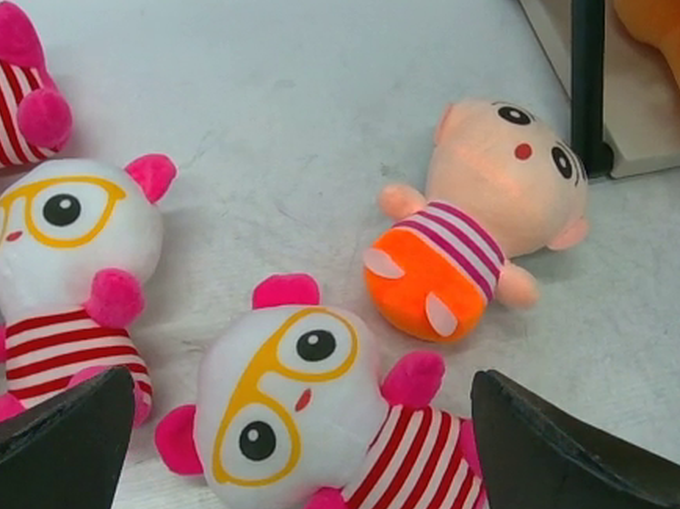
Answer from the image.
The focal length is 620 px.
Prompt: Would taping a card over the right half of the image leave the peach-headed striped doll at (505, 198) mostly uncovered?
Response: No.

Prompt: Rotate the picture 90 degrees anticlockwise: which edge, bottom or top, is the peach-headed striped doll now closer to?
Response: Top.

